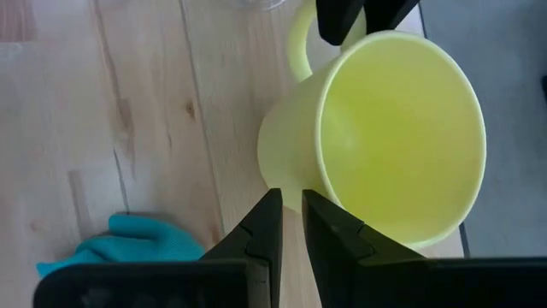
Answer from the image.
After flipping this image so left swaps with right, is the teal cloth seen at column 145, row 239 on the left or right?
Right
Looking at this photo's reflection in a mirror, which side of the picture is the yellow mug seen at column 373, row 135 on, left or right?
Left
